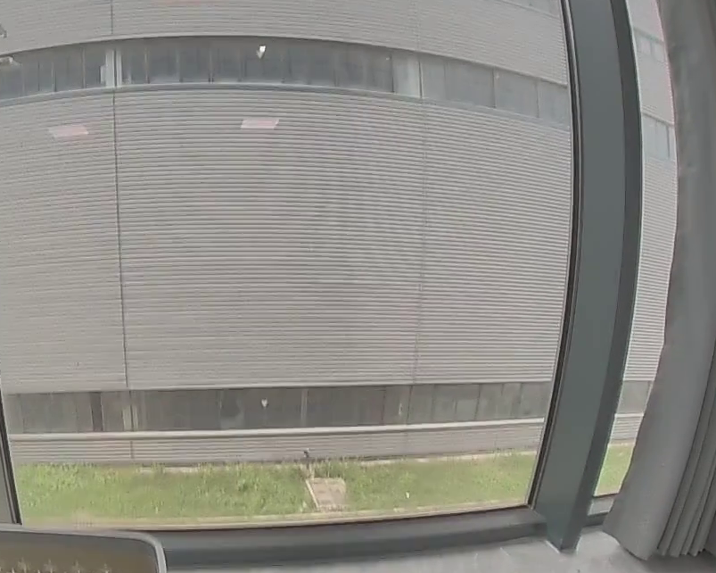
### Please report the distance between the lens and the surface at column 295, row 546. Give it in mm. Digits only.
989

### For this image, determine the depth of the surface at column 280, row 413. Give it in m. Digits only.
1.016

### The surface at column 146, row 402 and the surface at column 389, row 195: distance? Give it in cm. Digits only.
70.0

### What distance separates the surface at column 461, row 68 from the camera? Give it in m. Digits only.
1.126

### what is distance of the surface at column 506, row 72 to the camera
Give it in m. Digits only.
1.174

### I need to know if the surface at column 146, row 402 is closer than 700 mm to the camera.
No

